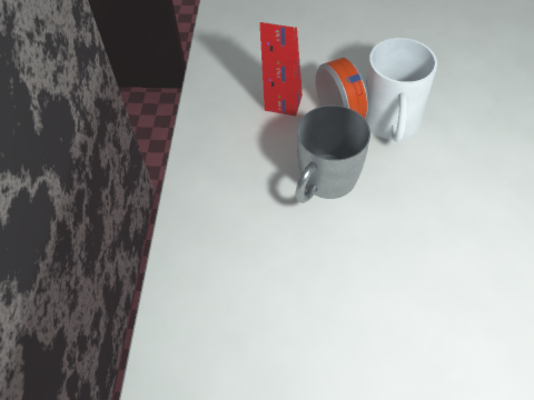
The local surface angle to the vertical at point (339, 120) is 2°.
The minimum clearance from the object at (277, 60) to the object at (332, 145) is 2.7in.
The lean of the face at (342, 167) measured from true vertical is 1°.
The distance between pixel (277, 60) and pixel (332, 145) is 4.8in.
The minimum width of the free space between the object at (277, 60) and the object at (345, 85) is 0.7in.
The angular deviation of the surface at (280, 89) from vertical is 0°.
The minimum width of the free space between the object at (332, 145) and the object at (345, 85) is 0.9in.
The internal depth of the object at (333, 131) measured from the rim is 3.2in.
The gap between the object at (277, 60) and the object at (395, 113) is 3.3in.
